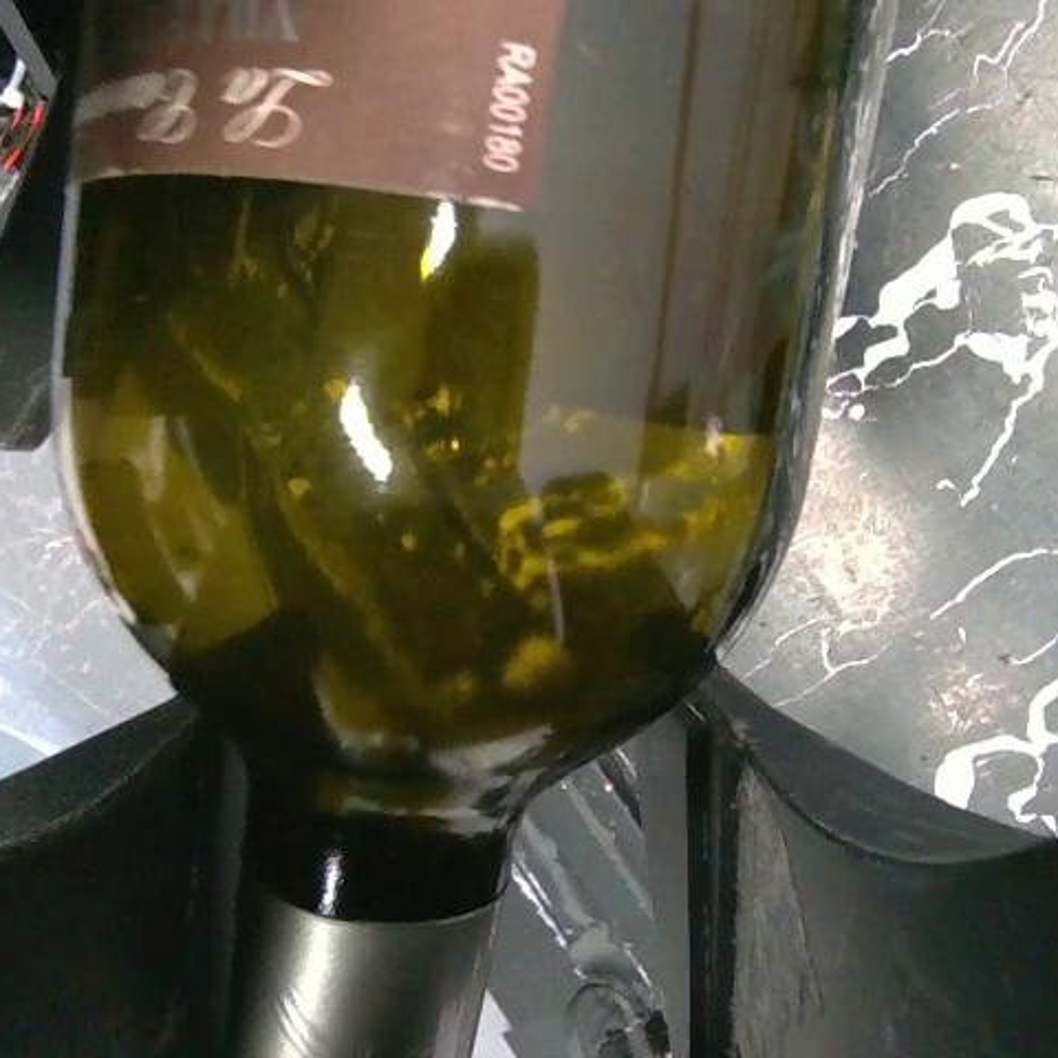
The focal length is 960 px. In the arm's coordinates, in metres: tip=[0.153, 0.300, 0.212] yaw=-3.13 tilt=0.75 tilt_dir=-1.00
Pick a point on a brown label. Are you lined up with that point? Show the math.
Brown label: at (358, 93)
Going straight down, the gripper lands at: (758, 454)
Gap right in the picture ≈ 0.024 m, after correcting for the viewing angle (in raw pixels, the point is left of the landing spot)
Gap up in the picture ≈ 0.069 m
Picture right, in the arm's axes = (cos(yaw), sin(yaw)) = (cos(-3.13), sin(-3.13)) = (-1.000, -0.012)
Picture up, in the arm's axes = (-sin(yaw), cos(yaw)) = (0.012, -1.000)
Move = gap right · picture right + gap up · picture up = 0.024 · (-1.000, -0.012) + 0.069 · (0.012, -1.000) = (-0.023, -0.069) m
Target = tip + move = (0.153, 0.300) + (-0.023, -0.069) = (0.130, 0.231) m
Length of the move = √((-0.023)² + (-0.069)²) = 0.073 m
Lined up (within 0.02 m)? 0.073 ≥ 0.02, so no
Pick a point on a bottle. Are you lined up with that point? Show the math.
Bottle: at (444, 351)
Going straight down, the gripper lands at: (758, 454)
Gap right in the picture ≈ 0.030 m, after correcting for the viewing angle (in raw pixels, the point is left of the landing spot)
Gap up in the picture ≈ 0.050 m
Picture right, in the arm's axes = (cos(yaw), sin(yaw)) = (cos(-3.13), sin(-3.13)) = (-1.000, -0.012)
Picture up, in the arm's axes = (-sin(yaw), cos(yaw)) = (0.012, -1.000)
Move = gap right · picture right + gap up · picture up = 0.030 · (-1.000, -0.012) + 0.050 · (0.012, -1.000) = (-0.029, -0.050) m
Target = tip + move = (0.153, 0.300) + (-0.029, -0.050) = (0.124, 0.250) m
Length of the move = √((-0.029)² + (-0.050)²) = 0.058 m
Lined up (within 0.02 m)? 0.058 ≥ 0.02, so no
